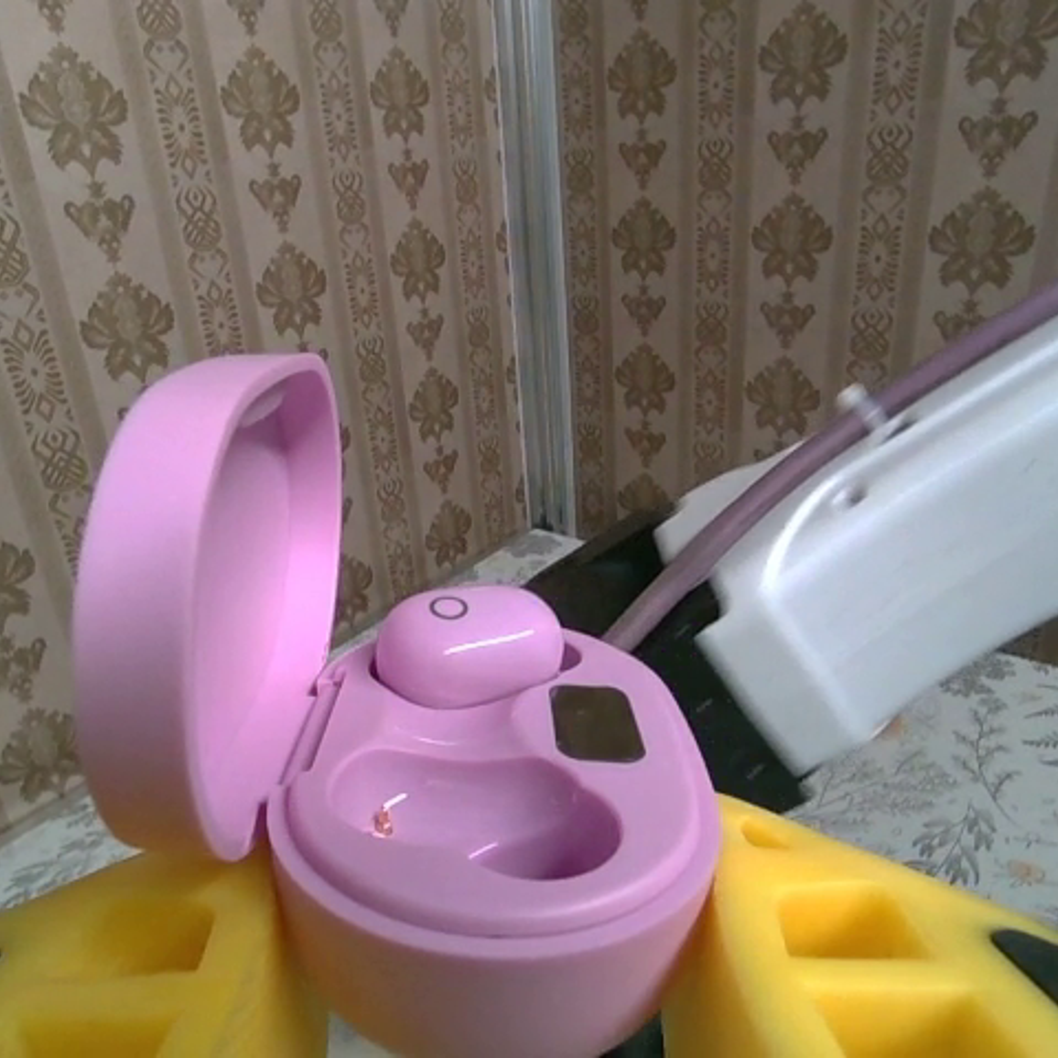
true length of the pink earbud (centimetres):
2.0
the pink charging case depth from viewpoint (centimetres):
7.6
the pink earbud observed depth (centimetres):
8.8
